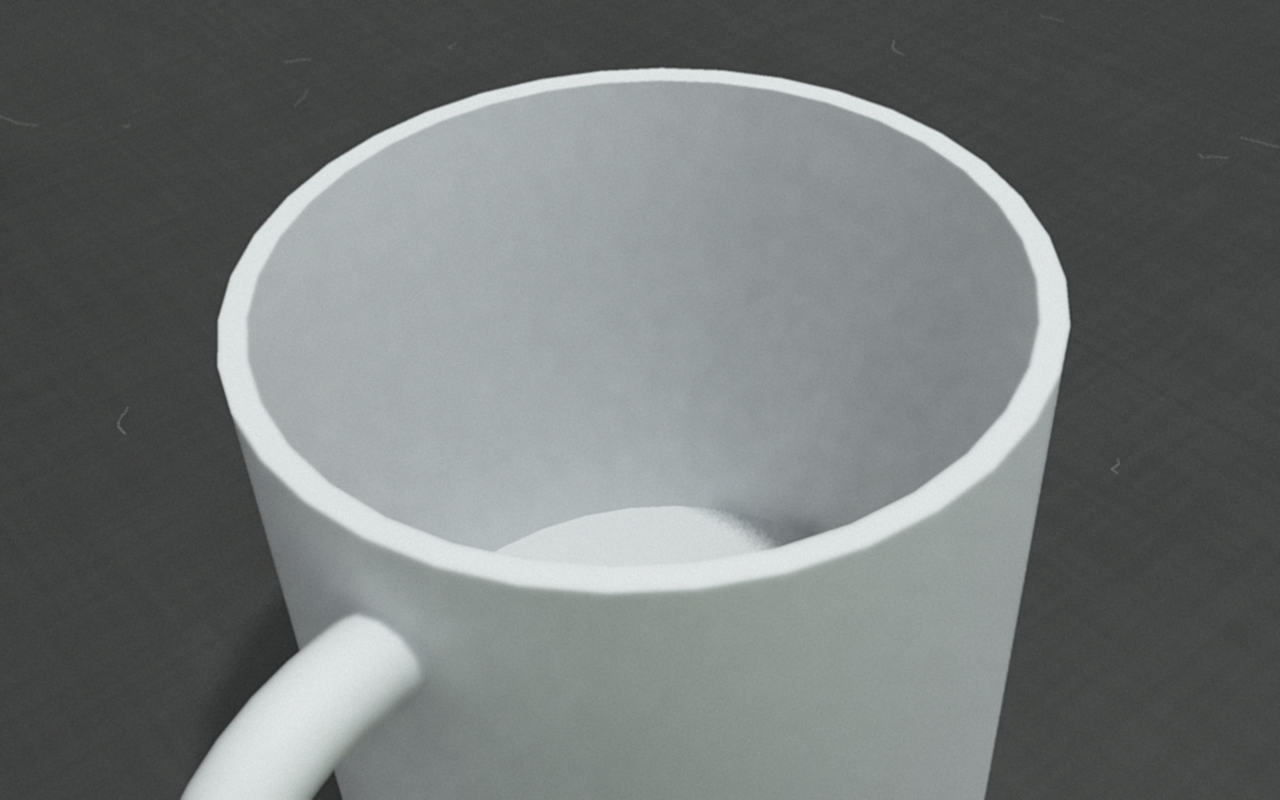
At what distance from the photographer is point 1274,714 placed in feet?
0.73

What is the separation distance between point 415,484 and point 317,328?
40mm

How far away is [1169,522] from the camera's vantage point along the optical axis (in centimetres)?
25.1

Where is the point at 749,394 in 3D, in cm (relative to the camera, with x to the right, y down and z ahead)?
(1.6, -0.1, 23.3)

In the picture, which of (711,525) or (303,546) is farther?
(711,525)

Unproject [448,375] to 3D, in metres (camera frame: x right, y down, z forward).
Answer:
(-0.027, -0.003, 0.219)

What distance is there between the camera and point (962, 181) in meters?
0.18

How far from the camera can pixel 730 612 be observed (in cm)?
13.8

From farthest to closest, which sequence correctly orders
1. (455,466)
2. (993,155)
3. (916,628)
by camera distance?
(993,155) > (455,466) > (916,628)

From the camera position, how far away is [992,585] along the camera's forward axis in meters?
0.16

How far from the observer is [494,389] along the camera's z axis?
22.7cm

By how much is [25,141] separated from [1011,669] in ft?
0.83

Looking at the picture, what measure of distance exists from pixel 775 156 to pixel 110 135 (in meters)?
0.21

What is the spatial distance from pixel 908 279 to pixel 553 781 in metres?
0.08

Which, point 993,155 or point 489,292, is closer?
point 489,292

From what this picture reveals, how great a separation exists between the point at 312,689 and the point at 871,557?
0.170 ft

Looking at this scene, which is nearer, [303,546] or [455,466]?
[303,546]

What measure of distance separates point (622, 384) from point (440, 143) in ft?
0.17

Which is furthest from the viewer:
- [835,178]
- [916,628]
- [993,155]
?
[993,155]

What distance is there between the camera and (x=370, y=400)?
207mm

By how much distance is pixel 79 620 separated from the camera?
0.802 feet

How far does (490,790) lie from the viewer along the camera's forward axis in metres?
0.16

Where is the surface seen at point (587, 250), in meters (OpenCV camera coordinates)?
(-0.007, -0.021, 0.218)
